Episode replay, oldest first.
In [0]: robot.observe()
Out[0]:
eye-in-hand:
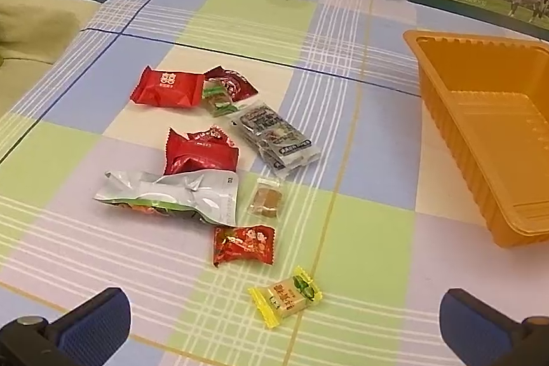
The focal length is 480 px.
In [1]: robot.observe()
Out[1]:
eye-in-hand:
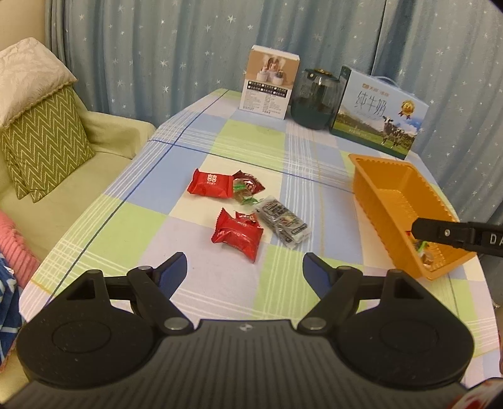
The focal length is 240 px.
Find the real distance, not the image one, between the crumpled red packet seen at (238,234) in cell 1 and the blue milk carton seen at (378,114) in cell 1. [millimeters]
Approximately 558mm.
